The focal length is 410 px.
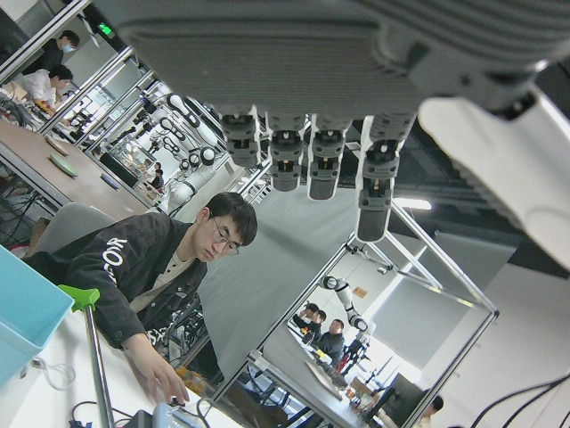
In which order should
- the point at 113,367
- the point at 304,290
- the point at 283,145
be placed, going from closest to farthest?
the point at 283,145
the point at 113,367
the point at 304,290

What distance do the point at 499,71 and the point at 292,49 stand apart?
3.7 centimetres

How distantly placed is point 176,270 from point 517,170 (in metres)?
1.360

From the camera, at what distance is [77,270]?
101.6cm

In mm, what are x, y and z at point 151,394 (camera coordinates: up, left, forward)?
(-400, 295, 903)

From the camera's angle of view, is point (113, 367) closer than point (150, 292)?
Yes

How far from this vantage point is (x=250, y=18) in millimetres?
75

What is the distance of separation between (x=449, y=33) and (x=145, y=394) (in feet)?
3.240

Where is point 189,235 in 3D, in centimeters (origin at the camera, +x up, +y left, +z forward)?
(-8.0, 32.6, 138.5)

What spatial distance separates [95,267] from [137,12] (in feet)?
3.580

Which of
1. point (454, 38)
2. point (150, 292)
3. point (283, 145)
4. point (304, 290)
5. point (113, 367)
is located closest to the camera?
point (454, 38)

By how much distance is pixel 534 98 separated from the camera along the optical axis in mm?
70

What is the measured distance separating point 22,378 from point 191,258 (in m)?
0.758

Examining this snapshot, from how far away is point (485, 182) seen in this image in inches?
3.38

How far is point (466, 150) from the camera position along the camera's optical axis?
8.5cm

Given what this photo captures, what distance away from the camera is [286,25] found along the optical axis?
0.075 m

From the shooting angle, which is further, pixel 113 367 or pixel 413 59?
pixel 113 367

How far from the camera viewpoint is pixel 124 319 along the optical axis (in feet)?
3.120

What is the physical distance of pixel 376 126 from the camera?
0.564 ft

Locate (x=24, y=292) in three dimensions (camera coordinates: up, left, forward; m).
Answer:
(-0.140, 0.458, 0.719)

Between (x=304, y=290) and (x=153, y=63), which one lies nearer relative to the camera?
(x=153, y=63)

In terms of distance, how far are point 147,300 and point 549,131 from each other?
136.8cm

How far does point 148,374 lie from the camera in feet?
2.983
